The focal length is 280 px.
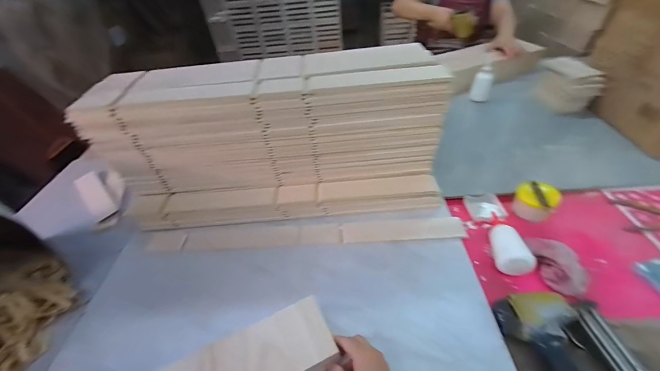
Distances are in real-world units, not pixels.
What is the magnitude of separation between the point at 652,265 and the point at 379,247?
51.1 centimetres

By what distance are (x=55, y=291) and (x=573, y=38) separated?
6.891 feet

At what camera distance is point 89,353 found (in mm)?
541

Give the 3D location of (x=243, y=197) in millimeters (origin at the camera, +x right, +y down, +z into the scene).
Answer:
(-219, 29, 702)

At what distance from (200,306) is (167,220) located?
0.221 metres

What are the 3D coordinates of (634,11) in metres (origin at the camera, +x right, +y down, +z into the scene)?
(0.833, -0.476, 0.758)

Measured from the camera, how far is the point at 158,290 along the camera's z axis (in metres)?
0.631

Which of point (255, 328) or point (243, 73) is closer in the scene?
point (255, 328)

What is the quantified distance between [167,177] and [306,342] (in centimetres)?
51.8

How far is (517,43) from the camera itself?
1.054m

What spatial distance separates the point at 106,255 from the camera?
0.660 metres

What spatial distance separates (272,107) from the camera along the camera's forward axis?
55.6 centimetres

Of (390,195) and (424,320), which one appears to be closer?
(424,320)

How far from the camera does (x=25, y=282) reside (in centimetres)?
55.3

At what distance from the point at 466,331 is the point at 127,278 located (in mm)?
711

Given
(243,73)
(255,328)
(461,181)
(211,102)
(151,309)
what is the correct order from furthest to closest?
(243,73) → (461,181) → (151,309) → (211,102) → (255,328)

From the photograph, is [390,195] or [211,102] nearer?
[211,102]

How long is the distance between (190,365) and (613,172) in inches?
41.08

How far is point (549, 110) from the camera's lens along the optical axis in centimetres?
90.2

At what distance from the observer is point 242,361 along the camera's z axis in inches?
16.58

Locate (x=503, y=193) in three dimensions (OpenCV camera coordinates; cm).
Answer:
(44.5, 2.2, 71.1)

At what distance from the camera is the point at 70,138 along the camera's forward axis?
1929mm

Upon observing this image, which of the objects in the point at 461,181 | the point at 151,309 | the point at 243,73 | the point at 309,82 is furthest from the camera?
the point at 243,73
